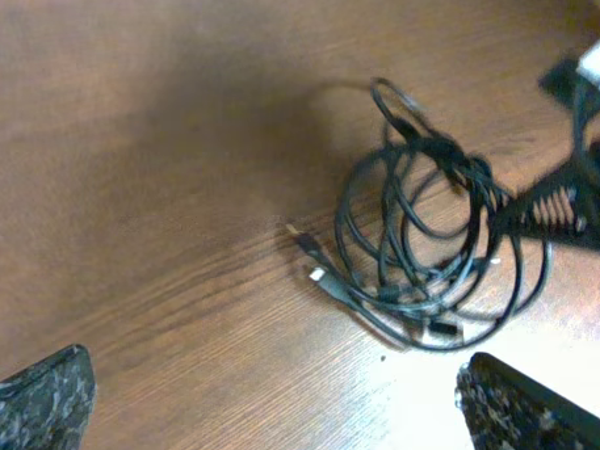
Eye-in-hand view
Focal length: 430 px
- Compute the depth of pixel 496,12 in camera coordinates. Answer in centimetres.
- 58.2 centimetres
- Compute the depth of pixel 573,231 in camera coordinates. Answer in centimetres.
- 29.7 centimetres
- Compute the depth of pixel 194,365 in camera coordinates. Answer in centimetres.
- 27.9 centimetres
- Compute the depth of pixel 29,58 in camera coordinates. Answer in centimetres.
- 29.9 centimetres
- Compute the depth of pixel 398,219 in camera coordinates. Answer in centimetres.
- 38.4 centimetres
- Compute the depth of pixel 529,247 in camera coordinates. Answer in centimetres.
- 45.1 centimetres
